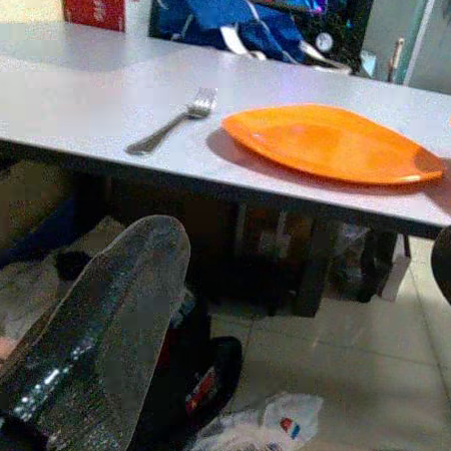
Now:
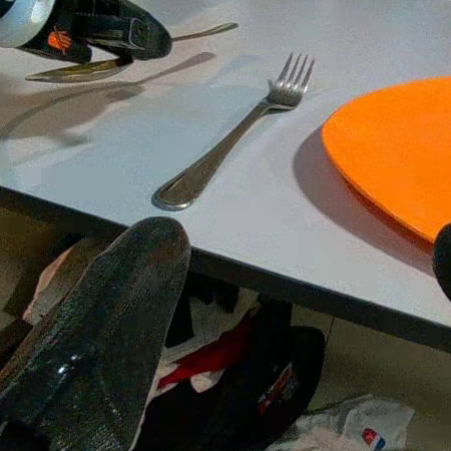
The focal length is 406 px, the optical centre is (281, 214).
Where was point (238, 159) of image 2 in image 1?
[173, 138]
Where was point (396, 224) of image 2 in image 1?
[266, 164]
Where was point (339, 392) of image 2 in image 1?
[257, 393]
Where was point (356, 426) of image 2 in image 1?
[274, 417]
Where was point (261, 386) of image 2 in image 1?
[186, 387]
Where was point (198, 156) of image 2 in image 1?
[148, 137]
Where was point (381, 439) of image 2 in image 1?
[296, 425]
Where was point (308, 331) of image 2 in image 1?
[227, 340]
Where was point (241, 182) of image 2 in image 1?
[176, 147]
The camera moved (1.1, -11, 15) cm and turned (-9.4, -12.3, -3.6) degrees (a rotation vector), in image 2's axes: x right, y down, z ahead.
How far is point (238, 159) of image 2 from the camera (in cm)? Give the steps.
In image 1: (173, 138)
Lens distortion: small
Corrected for the turn = (173, 138) rotated by (9.4, 12.3, 3.6) degrees = (267, 66)
Shift in y = 66 - 159 = -93 px
Pixels from centre = 66 - 214 = -148 px
Depth = (focal length * move down - pixels from centre * move ahead) / shift = (406 * (-11) - (-148) * 15) / (-93) = (-4466 - (-2220)) / (-93) = -2246 / (-93) = 24.2 cm
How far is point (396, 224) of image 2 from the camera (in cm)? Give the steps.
In image 1: (266, 164)
Lens distortion: small
Corrected for the turn = (266, 164) rotated by (9.4, 12.3, 3.6) degrees = (361, 95)
Shift in y = 95 - 224 = -129 px
Pixels from centre = 95 - 214 = -119 px
Depth = (focal length * move down - pixels from centre * move ahead) / shift = (406 * (-11) - (-119) * 15) / (-129) = (-4466 - (-1785)) / (-129) = -2681 / (-129) = 20.8 cm
